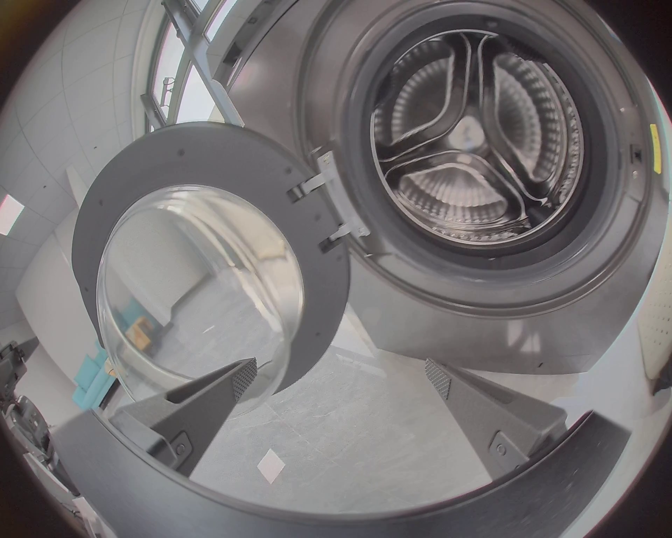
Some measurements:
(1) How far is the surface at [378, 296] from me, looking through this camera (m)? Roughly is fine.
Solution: 0.35 meters
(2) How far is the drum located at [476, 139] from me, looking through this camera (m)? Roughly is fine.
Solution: 0.28 meters
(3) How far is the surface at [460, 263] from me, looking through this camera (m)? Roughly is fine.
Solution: 0.23 meters
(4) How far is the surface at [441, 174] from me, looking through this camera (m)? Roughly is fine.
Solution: 0.39 meters
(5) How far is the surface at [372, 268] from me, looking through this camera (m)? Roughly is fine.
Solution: 0.31 meters
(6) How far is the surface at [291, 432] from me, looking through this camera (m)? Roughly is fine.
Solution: 0.42 meters
